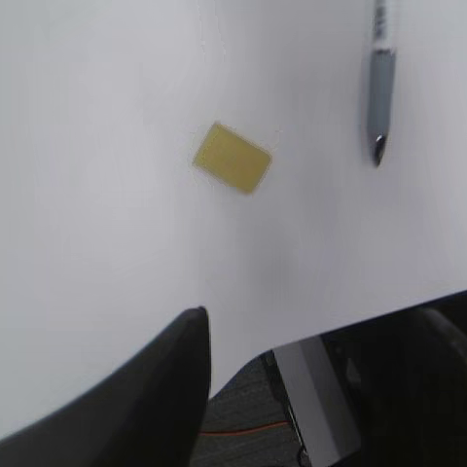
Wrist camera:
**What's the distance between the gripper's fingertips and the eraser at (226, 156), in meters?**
Roughly 0.128 meters.

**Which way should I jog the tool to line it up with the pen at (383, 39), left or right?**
Right.

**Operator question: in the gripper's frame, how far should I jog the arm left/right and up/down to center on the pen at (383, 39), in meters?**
Right 0.035 meters, up 0.073 meters.

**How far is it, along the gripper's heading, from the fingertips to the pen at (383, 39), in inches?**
Roughly 5.2 inches.

